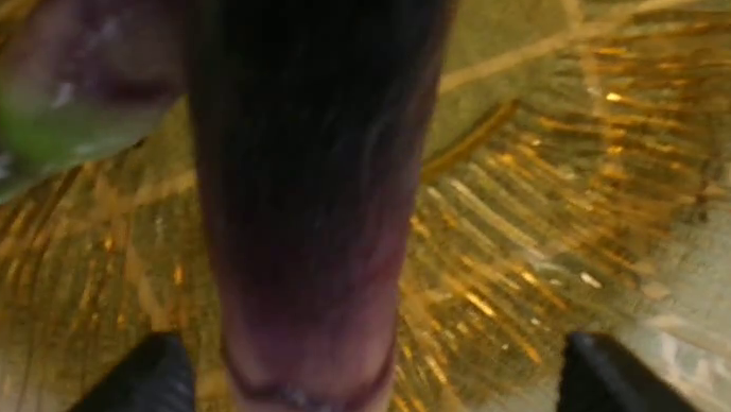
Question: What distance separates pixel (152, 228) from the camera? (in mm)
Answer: 178 mm.

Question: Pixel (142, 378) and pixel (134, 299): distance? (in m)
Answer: 0.082 m.

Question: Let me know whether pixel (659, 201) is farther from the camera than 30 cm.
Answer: No.

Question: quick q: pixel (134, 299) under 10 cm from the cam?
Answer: No.

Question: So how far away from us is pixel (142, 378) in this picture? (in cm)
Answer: 10.0 cm.

